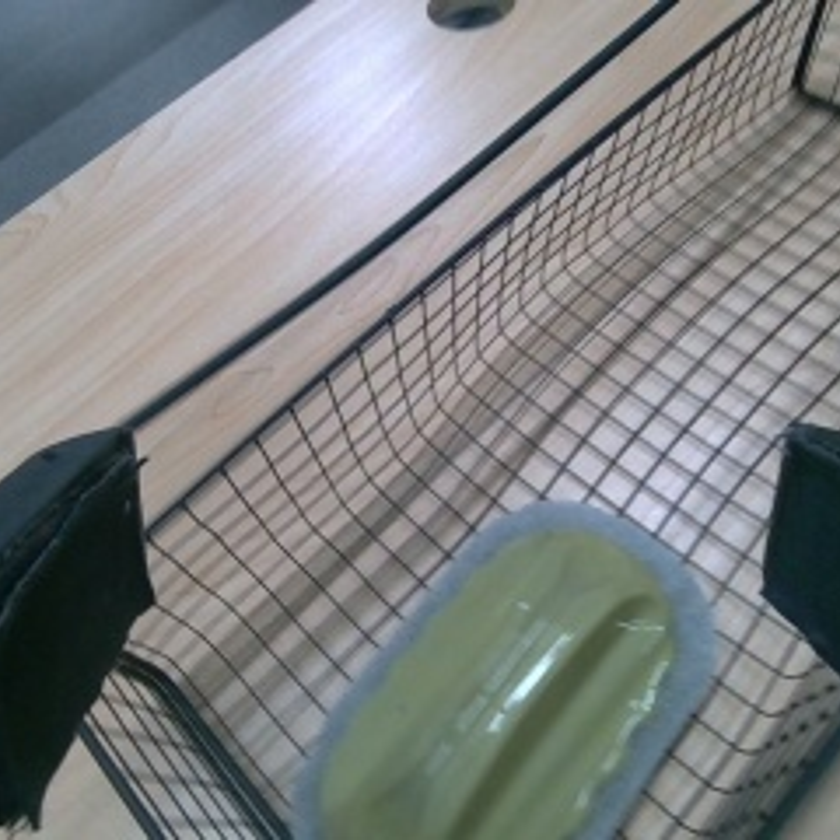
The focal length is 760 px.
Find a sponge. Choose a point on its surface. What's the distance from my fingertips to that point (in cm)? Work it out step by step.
Where the fingertips would meet: pixel (439, 470), depth ≈ 11.4 cm
Sponge: pixel (512, 719), depth ≈ 18.8 cm
Ahead = object depth - fingertip depth = 18.8 - 11.4 = 7.4 cm
Right of the fingertips ≈ 2.5 cm
Down from the fingertips ≈ 6.7 cm
Straight-line distance = √(ahead² + right² + down²) = √(7.4² + 2.5² + 6.7²) = 10.3 cm
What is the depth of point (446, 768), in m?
0.184
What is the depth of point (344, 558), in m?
0.267
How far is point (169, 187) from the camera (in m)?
0.389
